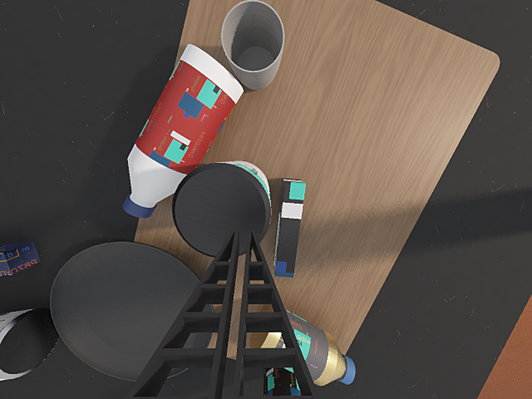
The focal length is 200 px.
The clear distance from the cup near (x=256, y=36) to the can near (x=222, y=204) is 76 mm.
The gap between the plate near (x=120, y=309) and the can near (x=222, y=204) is 77 mm.
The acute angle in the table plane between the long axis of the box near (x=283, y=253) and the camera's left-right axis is 85 degrees.
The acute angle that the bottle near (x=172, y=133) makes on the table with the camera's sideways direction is 56 degrees.
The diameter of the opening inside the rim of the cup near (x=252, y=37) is 50 mm.
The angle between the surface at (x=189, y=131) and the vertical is 58 degrees.
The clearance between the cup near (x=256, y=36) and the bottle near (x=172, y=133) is 5 mm.
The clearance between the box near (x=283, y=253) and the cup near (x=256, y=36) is 99 mm.
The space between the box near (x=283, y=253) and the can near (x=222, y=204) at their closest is 14 mm.
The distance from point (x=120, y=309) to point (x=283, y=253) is 253 mm.
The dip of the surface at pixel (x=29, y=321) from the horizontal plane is 90 degrees.
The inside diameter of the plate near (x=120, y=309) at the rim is 214 mm.
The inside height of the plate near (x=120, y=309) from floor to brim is 17 mm.
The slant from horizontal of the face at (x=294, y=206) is 0 degrees.
